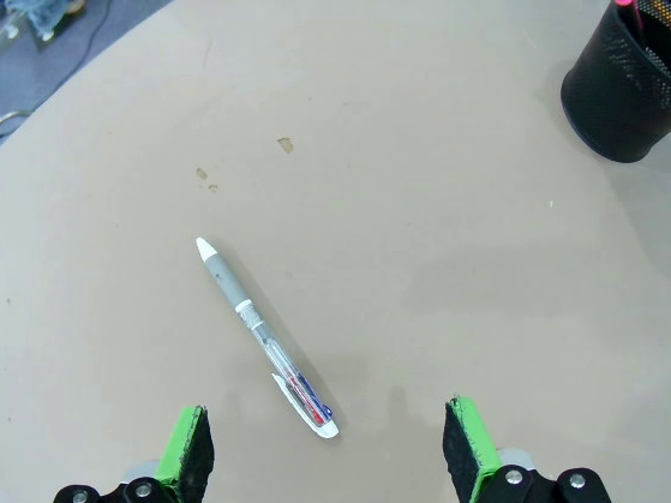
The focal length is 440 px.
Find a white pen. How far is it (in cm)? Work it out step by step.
Position in the image: (265, 342)
Endpoints: (195, 243), (332, 437)
Size in pixels = sqrt((332 - 195)^2 + (437 - 243)^2) = 237 px
Physical size: about 14.2 cm
Distance from the camera = focal length * physical size / size in pixels = 440 * 14.2 / 237 = 26.4 cm
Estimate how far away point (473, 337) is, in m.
0.234
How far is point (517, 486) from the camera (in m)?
0.088
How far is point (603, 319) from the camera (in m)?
0.223
